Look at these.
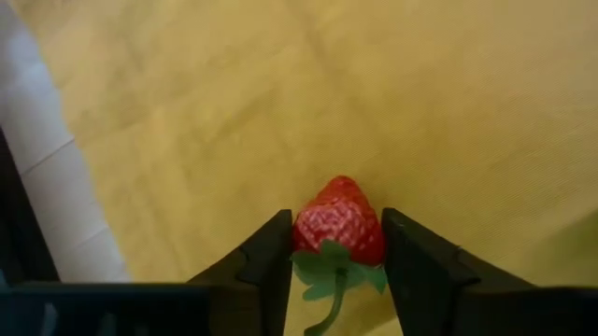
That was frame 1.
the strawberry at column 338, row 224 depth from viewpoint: 90mm.
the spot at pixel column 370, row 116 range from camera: 118mm.
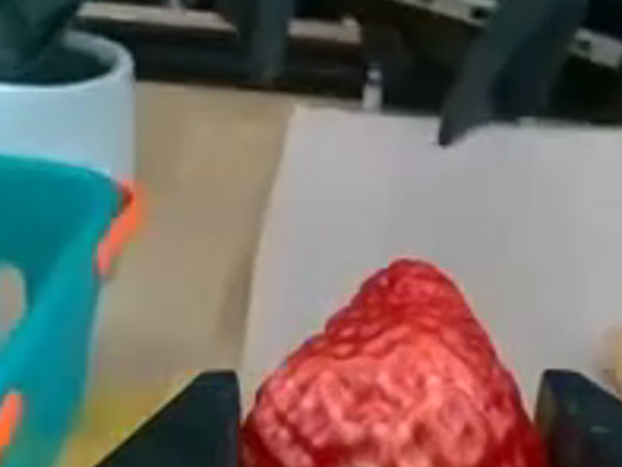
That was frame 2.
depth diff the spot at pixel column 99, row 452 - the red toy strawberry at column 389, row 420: 278mm.
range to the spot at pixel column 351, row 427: 89mm.
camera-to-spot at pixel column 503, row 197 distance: 583mm.
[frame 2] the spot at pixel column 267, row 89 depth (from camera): 708mm.
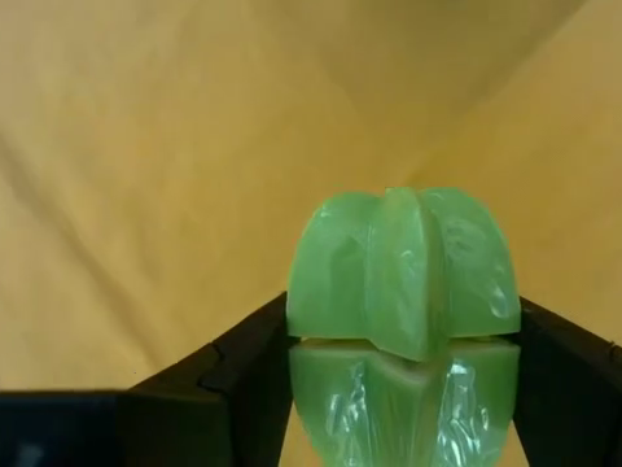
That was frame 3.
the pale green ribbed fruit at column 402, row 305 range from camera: 80mm.
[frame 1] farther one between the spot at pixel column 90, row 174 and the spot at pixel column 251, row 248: The spot at pixel column 90, row 174.
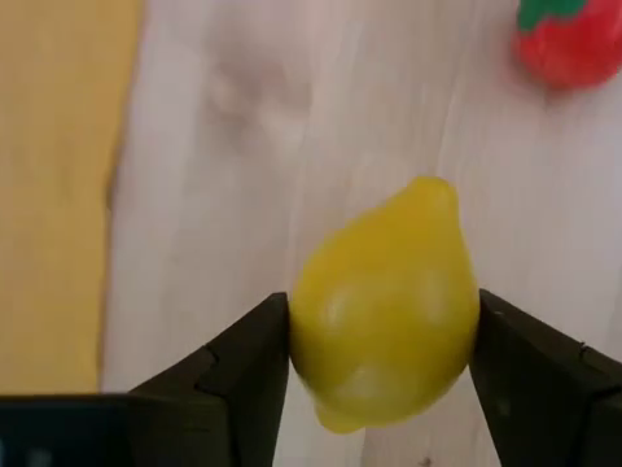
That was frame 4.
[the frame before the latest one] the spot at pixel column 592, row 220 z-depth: 134mm.
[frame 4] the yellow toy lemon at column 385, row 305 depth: 84mm.
